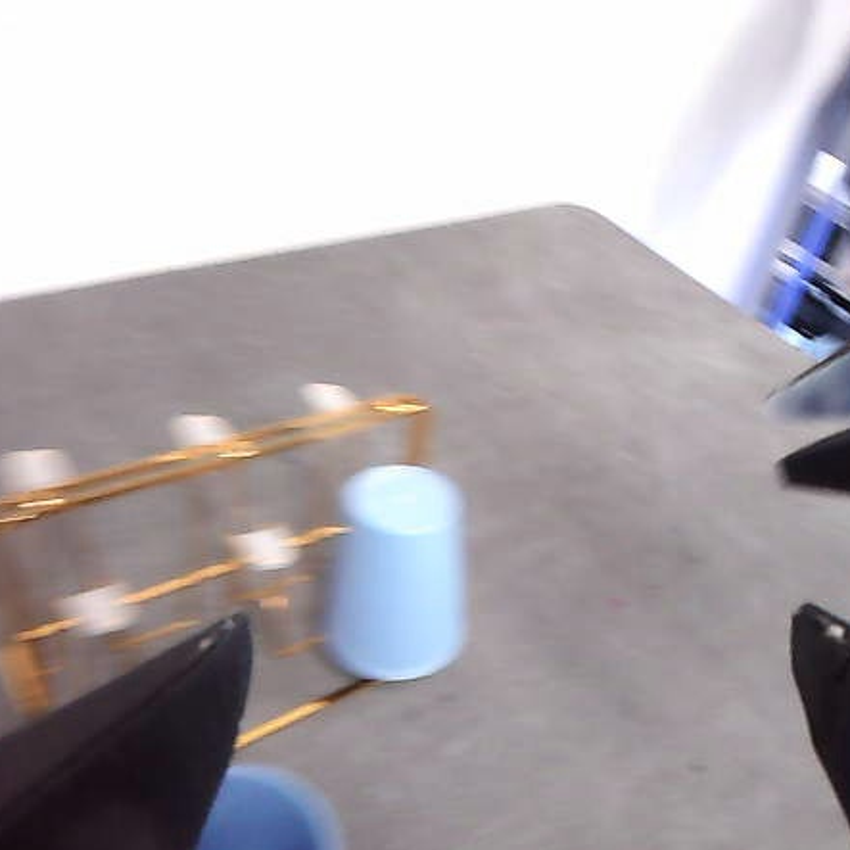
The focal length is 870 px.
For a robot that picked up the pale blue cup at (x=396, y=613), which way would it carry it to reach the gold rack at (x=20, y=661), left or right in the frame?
Left

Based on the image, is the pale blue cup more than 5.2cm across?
Yes

